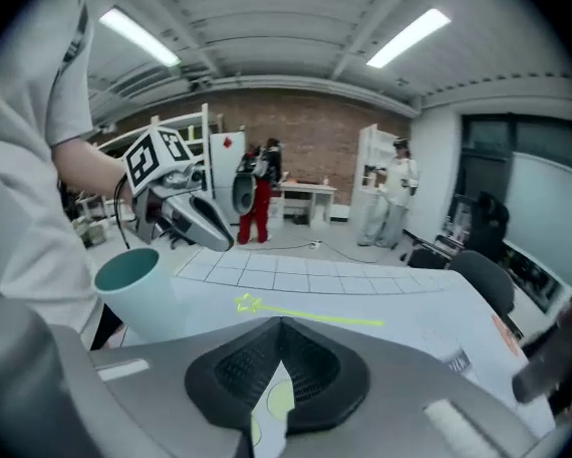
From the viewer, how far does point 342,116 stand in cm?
245.4

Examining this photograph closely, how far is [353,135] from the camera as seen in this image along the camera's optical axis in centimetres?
258.7

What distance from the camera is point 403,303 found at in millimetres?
232

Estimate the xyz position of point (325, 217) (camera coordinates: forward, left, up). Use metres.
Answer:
(2.764, -0.732, 0.217)

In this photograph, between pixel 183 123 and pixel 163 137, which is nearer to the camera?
pixel 163 137

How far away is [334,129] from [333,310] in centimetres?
319.6

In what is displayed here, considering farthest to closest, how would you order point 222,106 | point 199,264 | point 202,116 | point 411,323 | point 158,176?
point 222,106, point 202,116, point 199,264, point 411,323, point 158,176

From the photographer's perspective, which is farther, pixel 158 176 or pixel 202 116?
pixel 202 116

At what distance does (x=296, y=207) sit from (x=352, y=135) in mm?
1810

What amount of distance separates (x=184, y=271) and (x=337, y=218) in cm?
325.3

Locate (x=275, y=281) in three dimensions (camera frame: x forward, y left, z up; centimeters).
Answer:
(28.3, 2.0, -10.2)

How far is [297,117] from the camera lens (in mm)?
2470

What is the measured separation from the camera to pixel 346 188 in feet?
9.769

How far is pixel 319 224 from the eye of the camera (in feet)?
9.108

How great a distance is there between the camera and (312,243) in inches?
82.91

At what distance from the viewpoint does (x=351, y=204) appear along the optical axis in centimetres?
301.4

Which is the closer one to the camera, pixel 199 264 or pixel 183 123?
pixel 199 264

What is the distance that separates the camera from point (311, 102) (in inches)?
93.20

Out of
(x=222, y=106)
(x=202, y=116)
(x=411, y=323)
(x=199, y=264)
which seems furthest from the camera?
(x=222, y=106)

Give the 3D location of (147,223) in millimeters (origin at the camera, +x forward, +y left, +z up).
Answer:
(167, 193, 11)

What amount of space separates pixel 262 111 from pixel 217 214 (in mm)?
3071

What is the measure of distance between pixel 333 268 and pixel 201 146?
2937 millimetres

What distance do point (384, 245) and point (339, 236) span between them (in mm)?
763
